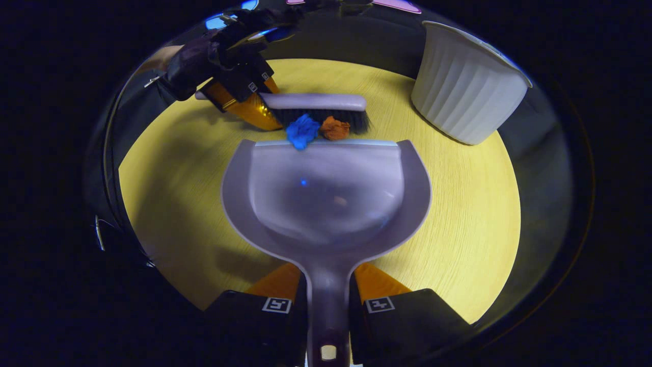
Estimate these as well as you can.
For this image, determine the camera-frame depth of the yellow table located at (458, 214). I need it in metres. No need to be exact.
0.16 metres or so.
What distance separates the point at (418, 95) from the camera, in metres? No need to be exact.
It's roughly 0.22 metres from the lens.
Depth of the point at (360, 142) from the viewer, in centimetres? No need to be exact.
It's about 19 centimetres away.
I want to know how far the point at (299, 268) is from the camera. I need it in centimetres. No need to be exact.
Looks like 11 centimetres.
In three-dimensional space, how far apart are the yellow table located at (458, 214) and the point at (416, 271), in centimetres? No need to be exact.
About 10 centimetres.
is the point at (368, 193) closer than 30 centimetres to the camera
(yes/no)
Yes.
